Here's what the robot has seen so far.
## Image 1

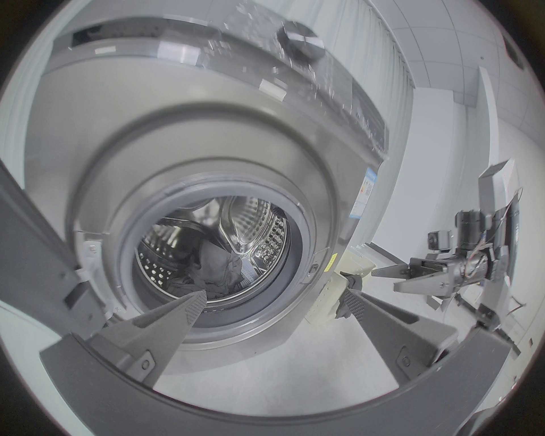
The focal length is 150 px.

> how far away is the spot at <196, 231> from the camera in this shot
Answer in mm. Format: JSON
{"answer_mm": 442}
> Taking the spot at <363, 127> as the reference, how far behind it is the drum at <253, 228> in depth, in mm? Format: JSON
{"answer_mm": 370}
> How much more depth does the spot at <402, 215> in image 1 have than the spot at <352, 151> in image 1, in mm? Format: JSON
{"answer_mm": 1501}
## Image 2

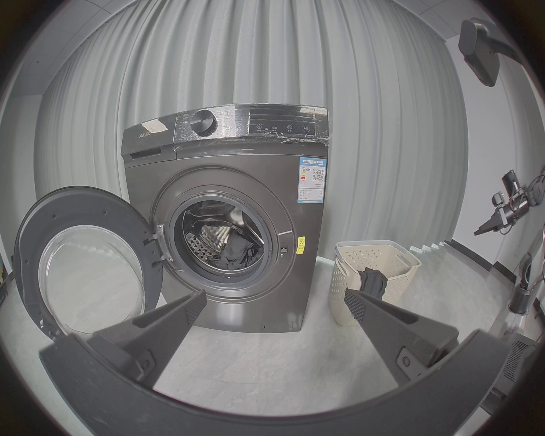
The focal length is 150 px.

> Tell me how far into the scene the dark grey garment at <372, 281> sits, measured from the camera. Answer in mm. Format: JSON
{"answer_mm": 429}
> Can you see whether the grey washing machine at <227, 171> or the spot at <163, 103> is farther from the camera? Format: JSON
{"answer": "spot at <163, 103>"}
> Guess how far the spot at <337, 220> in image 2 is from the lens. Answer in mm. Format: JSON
{"answer_mm": 997}
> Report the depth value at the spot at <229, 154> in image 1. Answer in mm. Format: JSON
{"answer_mm": 145}
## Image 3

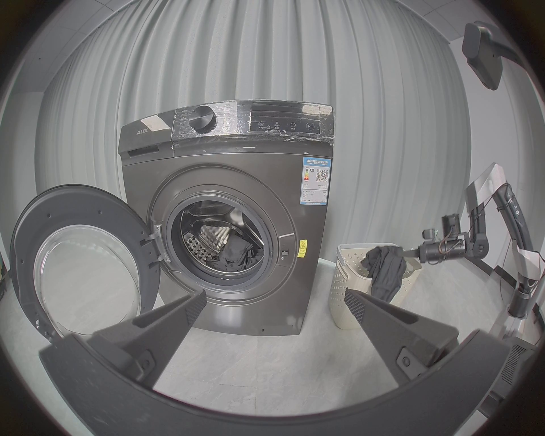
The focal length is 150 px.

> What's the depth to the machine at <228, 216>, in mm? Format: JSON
{"answer_mm": 678}
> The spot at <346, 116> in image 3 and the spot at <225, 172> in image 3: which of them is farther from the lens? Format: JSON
{"answer": "spot at <346, 116> in image 3"}
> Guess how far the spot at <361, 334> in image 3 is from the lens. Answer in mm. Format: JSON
{"answer_mm": 521}
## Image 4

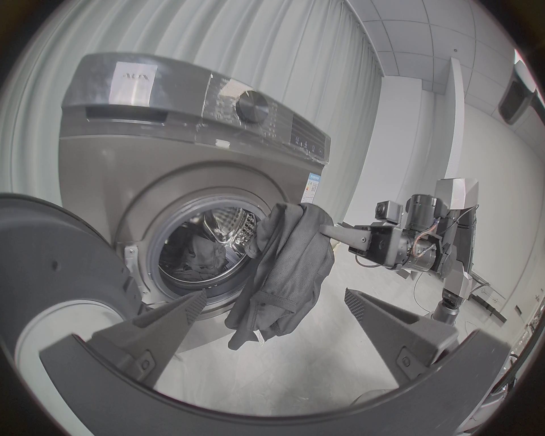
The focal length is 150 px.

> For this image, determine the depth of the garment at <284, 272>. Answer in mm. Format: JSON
{"answer_mm": 179}
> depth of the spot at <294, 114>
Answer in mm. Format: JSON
{"answer_mm": 290}
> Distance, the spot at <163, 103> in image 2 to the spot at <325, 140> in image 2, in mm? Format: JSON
{"answer_mm": 1041}
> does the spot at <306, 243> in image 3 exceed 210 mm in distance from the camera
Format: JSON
{"answer": true}
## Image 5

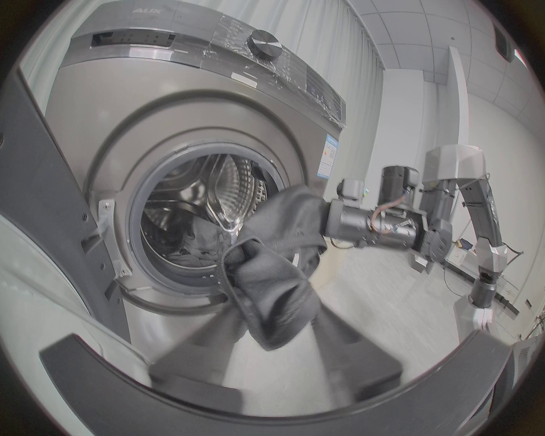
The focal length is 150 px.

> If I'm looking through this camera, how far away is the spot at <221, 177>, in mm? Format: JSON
{"answer_mm": 517}
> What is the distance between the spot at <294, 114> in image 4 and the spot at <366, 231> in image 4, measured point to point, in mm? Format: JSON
{"answer_mm": 286}
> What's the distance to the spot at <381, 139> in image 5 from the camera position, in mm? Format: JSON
{"answer_mm": 1810}
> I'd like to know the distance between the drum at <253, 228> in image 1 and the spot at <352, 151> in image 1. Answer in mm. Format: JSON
{"answer_mm": 433}
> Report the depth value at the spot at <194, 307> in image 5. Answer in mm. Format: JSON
{"answer_mm": 288}
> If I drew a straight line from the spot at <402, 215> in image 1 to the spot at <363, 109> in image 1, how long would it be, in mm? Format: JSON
{"answer_mm": 2332}
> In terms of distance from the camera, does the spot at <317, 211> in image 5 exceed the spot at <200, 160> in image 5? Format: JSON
{"answer": false}
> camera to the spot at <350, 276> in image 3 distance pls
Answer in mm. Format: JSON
{"answer_mm": 505}
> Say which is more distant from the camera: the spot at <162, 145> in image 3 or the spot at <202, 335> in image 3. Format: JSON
{"answer": "spot at <202, 335> in image 3"}
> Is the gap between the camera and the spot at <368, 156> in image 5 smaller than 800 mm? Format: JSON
{"answer": false}
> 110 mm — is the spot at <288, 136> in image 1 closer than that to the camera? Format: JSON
{"answer": false}
